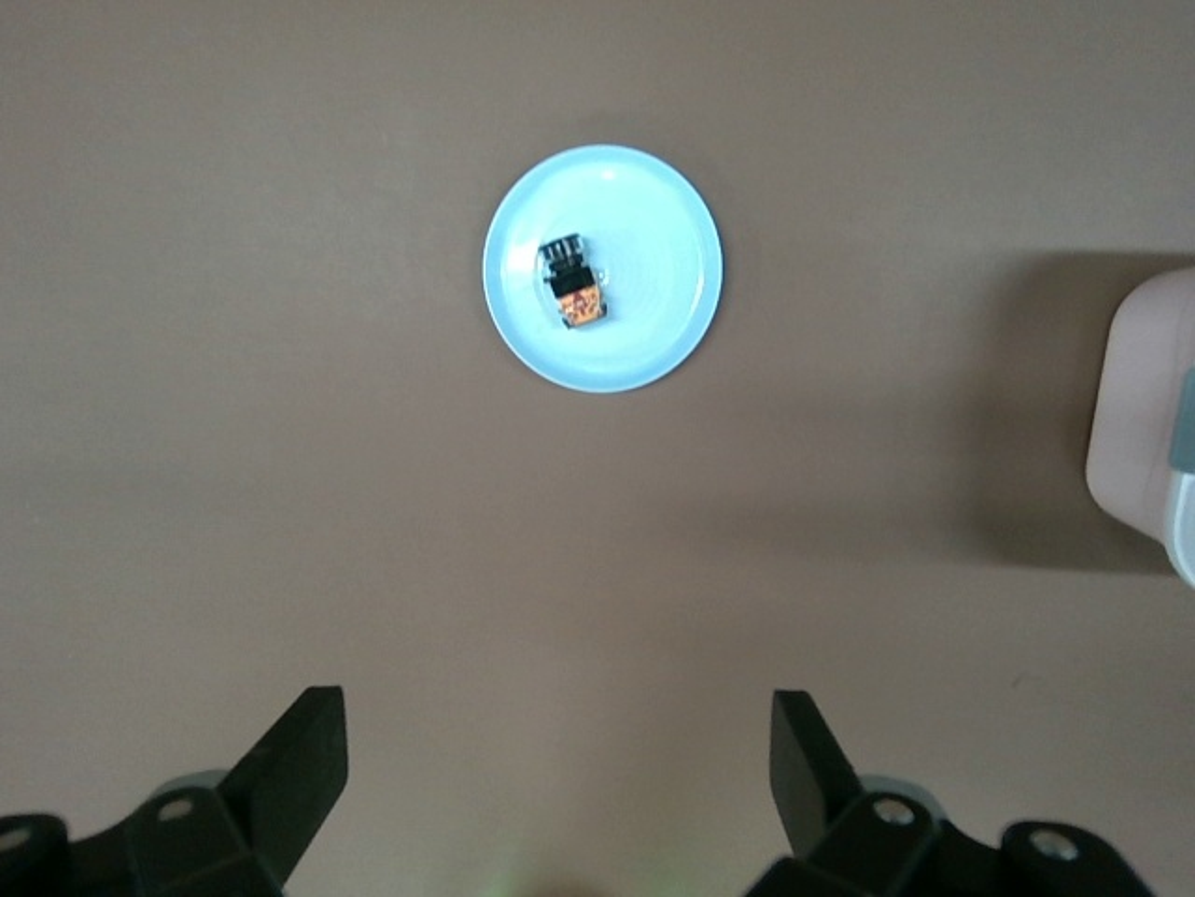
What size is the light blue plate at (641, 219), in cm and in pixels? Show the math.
Physical size ~ 18.7 cm
Edges: (603, 146), (603, 391)
Apparent size = 391 - 146 = 245 px
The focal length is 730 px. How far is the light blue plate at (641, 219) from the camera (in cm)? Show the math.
Distance from the camera = focal length * physical size / apparent size = 730 * 18.7 / 245 = 55.7 cm
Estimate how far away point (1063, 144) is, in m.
0.542
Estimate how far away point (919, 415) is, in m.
0.588
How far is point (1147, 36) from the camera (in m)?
0.525
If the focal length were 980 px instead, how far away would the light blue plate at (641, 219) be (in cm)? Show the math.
Distance from the camera = focal length * physical size / apparent size = 980 * 18.7 / 245 = 74.8 cm
